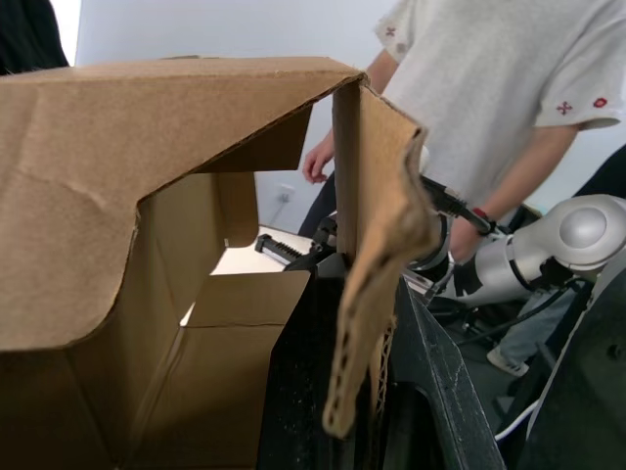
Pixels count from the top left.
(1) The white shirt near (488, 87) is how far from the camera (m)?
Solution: 0.787 metres
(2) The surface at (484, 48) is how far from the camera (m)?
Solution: 0.773 metres
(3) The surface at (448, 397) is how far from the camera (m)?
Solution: 0.062 metres
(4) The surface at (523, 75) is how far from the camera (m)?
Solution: 0.773 metres
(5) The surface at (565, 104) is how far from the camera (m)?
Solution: 0.767 metres
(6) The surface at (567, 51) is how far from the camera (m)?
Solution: 0.749 metres
